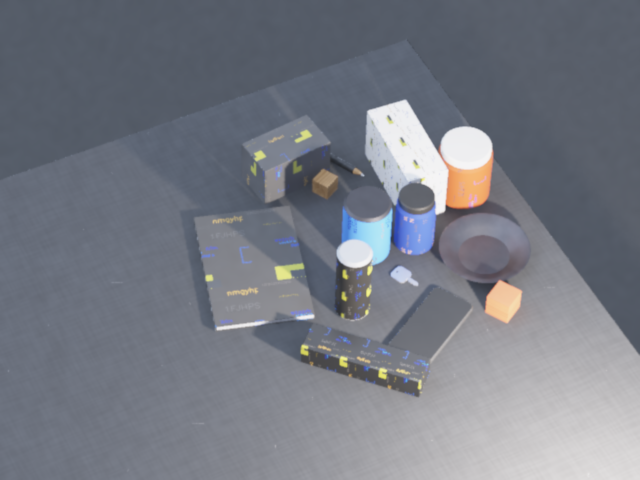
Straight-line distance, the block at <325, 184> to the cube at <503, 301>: 36 centimeters.
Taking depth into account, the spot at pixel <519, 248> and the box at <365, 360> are 34 centimeters apart.
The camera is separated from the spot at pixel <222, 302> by 371 centimeters.
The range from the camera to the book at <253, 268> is 375 centimeters.
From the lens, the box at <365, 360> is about 361 centimeters away.
